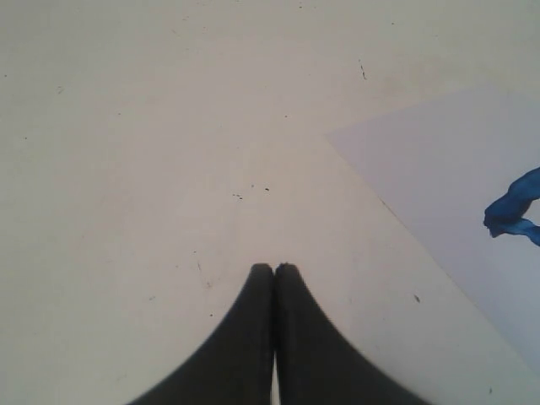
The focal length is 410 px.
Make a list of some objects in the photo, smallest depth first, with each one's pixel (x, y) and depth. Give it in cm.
- blue cloth: [504, 215]; 30.3 cm
- white paper sheet: [438, 164]; 34.5 cm

